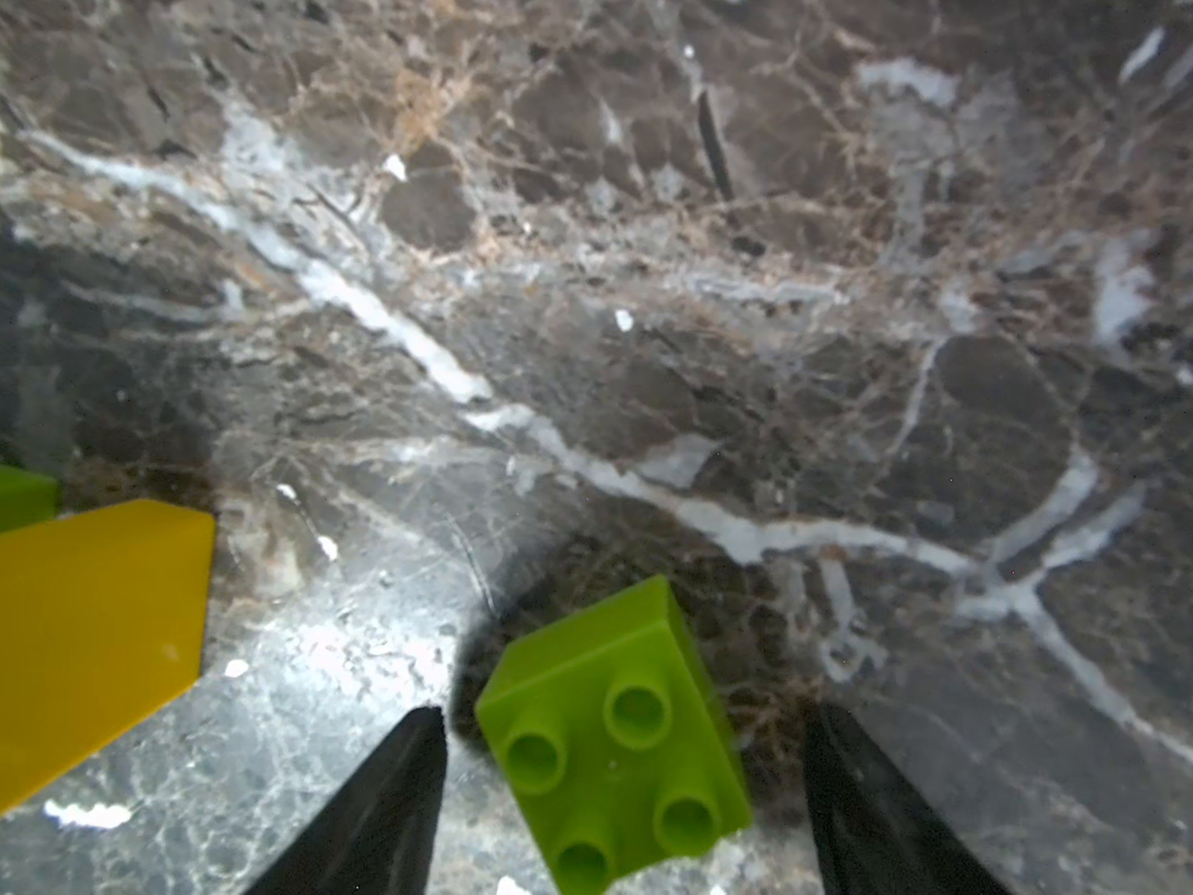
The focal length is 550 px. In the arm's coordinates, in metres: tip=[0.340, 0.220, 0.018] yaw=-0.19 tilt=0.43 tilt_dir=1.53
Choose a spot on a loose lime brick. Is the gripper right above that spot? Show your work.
Loose lime brick: at (611, 747)
Spot straight below the gripper: (618, 731)
Error right in the picture ~ 0.000 m
Error up in the picture ~ 0.007 m (as if seen from straight overhead; perspective puts the point's pixel below the landing spot)
Picture right, in the arm's axes = (cos(yaw), sin(yaw)) = (cos(-0.19), sin(-0.19)) = (0.982, -0.189)
Picture up, in the arm's axes = (-sin(yaw), cos(yaw)) = (0.189, 0.982)
Move = error right * picture right + error up * picture up = 0.000 * (0.982, -0.189) + 0.007 * (0.189, 0.982) = (0.001, 0.007) m
New position = tip + move = (0.340, 0.220) + (0.001, 0.007) = (0.341, 0.227) m
Distance to move = sqrt(0.001**2 + 0.007**2) = 0.007 m
Lined up (within 0.02 m)? 0.007 < 0.02, so yes
